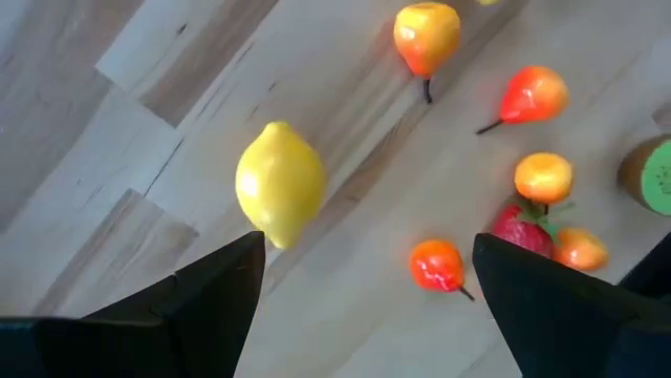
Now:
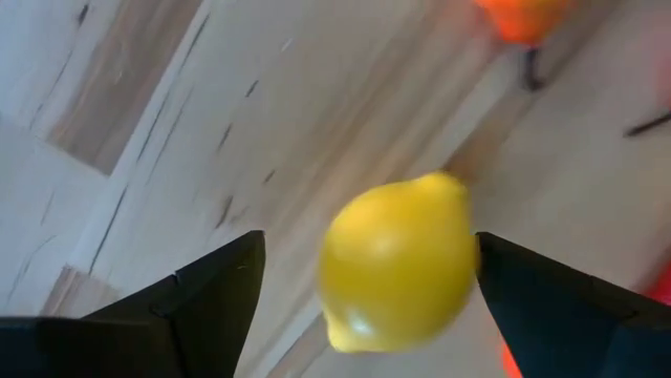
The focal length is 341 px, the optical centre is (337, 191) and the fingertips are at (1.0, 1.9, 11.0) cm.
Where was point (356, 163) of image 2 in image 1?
[329, 135]
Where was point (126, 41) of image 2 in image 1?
[203, 49]
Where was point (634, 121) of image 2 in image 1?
[480, 125]
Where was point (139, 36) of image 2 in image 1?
[213, 46]
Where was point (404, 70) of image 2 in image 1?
[360, 85]
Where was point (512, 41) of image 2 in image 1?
[417, 74]
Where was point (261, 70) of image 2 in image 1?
[280, 75]
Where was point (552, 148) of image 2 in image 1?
[437, 138]
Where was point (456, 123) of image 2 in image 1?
[386, 118]
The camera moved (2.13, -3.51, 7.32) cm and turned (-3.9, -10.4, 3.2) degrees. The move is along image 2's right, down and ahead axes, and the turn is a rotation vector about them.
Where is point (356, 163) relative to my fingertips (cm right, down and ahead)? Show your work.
Match in image 1: (329, 135)
Lens distortion: small
Corrected for the turn = (329, 135) rotated by (3.9, 10.4, -3.2) degrees = (388, 109)
Parallax in y = 109 − 163 = -54 px
Pixels from centre = 109 − 191 = -82 px
Depth = (focal length × move down − pixels from centre × move ahead) / parallax = (341 × (-3.51) − (-82) × 7.32) / (-54) = (-1196.91 − (-600.24)) / (-54) = -596.67 / (-54) = 11.0 cm
Right of the camera = (x − centre x) × depth / focal length = (356 − 337) × 11.0 / 341 = 0.6 cm
Down from the camera = (y − centre y) × depth / focal length = (163 − 191) × 11.0 / 341 = -0.9 cm
Offset = (right, down, depth) − fingertips = (0.6, -0.9, 11.0) − (1.0, 1.9, 11.0) = (-0.4, -2.8, 0.0) cm
Between the fingers? no
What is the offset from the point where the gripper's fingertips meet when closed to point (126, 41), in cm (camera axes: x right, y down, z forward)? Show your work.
Match in image 1: (203, 49)
Lens distortion: small
Corrected for the turn = (203, 49) rotated by (3.9, 10.4, -3.2) degrees = (260, 36)
Parallax in x = 260 − 126 = 134 px
Pixels from centre = 260 − 337 = -77 px
Depth = (focal length × move right − pixels from centre × move ahead) / parallax = (341 × 2.13 − (-77) × 7.32) / 134 = (726.33 − (-563.64)) / 134 = 1289.97 / 134 = 9.6 cm
Right of the camera ≈ -6.1 cm
Down from the camera ≈ -4.3 cm
Offset = (right, down, depth) − fingertips = (-6.1, -4.3, 9.6) − (1.0, 1.9, 11.0) = (-7.1, -6.2, -1.4) cm
Between the fingers? no
